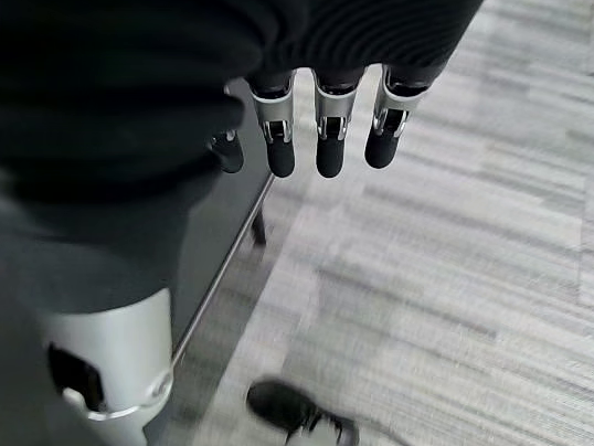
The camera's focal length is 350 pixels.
Q: What depth would a depth sensor at the camera report for point (545, 406)?
A: 41 inches
B: 22 inches
C: 6 inches
D: 11 inches
A: B: 22 inches
Q: What distance separates point (479, 290) from the camera?
A: 8 inches
B: 17 inches
C: 25 inches
D: 12 inches
A: C: 25 inches
Q: Any idea how far point (336, 116) is from point (339, 394)?
A: 21 inches
B: 11 inches
A: A: 21 inches
Q: What depth would a depth sensor at the camera report for point (516, 271)?
A: 26 inches
B: 56 inches
A: A: 26 inches
Q: Which lies at the greater depth: point (336, 116) or point (339, 394)?
A: point (336, 116)
B: point (339, 394)
A: B: point (339, 394)
Q: what's the real distance point (378, 342) to point (516, 271)
A: 12 inches
B: 22 inches
A: A: 12 inches
